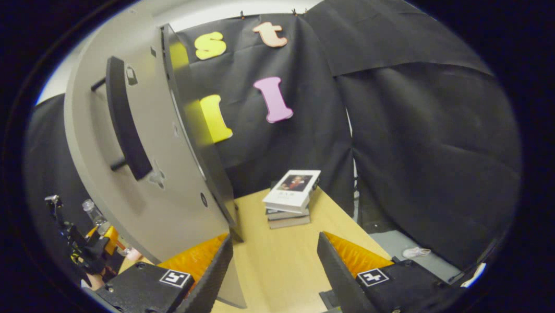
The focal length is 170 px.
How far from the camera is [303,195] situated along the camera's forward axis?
22.12 inches

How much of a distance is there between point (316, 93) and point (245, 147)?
0.581 meters

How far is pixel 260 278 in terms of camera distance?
1.206ft

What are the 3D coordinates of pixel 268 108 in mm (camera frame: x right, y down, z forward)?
(-51, -316, 945)

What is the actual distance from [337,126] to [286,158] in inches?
16.11

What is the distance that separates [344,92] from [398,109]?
379 mm

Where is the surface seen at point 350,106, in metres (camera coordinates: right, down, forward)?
(0.448, -0.360, 0.930)

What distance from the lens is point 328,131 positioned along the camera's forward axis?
1.012 meters

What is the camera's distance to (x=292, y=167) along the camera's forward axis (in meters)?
1.028

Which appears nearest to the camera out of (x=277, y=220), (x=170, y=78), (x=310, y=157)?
(x=170, y=78)

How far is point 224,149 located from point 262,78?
0.537m

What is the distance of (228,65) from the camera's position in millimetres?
875

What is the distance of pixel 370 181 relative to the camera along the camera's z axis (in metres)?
0.998

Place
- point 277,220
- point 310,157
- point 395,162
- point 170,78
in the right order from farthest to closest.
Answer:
point 310,157 → point 395,162 → point 277,220 → point 170,78

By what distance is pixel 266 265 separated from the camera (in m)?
0.415

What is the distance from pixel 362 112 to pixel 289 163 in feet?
1.879

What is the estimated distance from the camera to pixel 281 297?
0.944 ft

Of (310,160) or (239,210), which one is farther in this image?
(310,160)

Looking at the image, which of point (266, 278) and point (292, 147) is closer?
point (266, 278)

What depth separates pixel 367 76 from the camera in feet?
2.347

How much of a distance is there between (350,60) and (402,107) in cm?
41.8

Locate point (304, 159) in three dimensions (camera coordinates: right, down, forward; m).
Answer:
(0.171, 0.017, 1.038)
